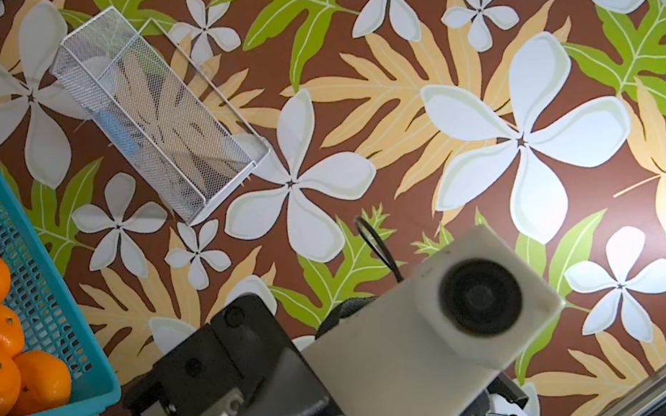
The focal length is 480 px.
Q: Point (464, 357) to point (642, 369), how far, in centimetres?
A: 76.7 cm
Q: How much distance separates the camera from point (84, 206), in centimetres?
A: 67.2 cm
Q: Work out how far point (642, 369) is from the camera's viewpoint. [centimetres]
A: 80.3 cm
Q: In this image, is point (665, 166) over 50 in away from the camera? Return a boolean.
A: False
